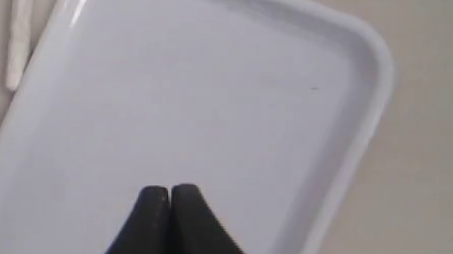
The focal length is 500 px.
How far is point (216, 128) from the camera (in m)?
0.278
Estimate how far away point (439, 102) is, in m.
0.244
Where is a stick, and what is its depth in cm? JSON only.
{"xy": [17, 64], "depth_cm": 32.6}
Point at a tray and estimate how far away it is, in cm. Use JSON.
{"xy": [177, 71], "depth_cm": 28.9}
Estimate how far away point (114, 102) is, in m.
0.300
